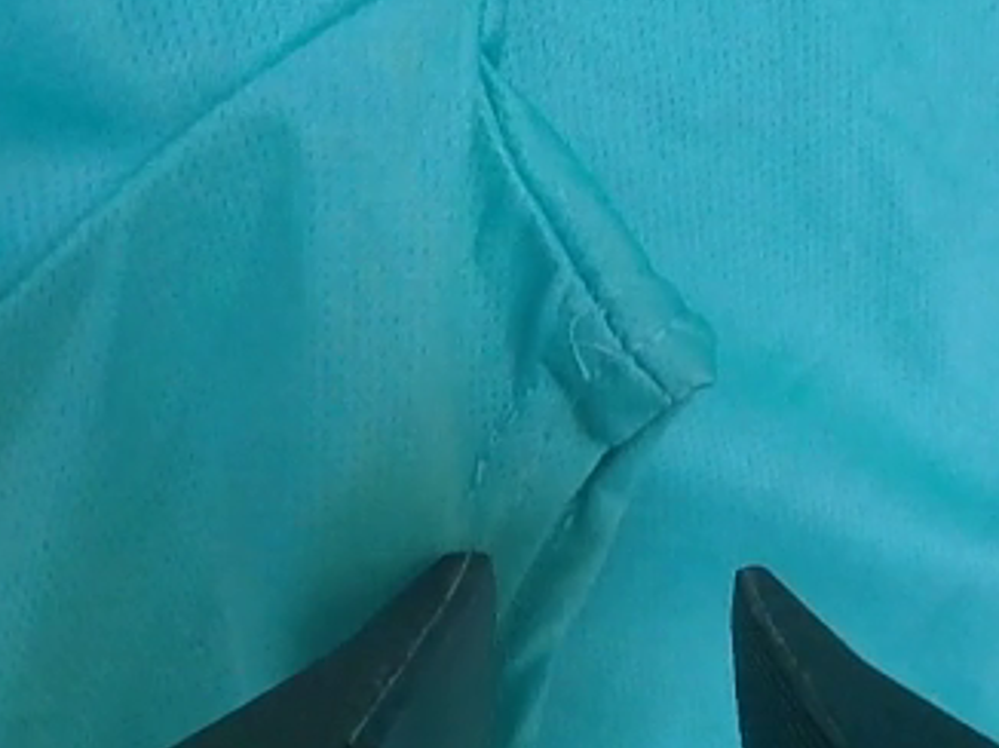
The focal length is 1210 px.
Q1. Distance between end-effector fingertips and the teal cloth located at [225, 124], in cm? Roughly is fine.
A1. 7

